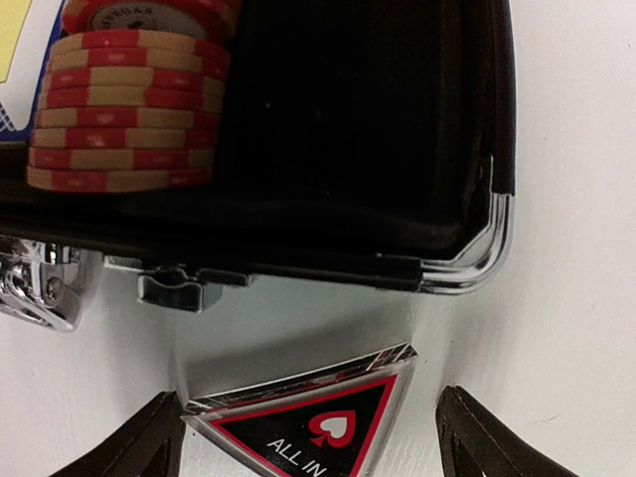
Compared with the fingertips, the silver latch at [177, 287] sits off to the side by 22 millimeters left.
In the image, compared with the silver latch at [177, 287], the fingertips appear lower.
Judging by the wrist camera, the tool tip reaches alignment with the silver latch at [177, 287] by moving up.
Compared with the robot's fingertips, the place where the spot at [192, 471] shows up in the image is lower.
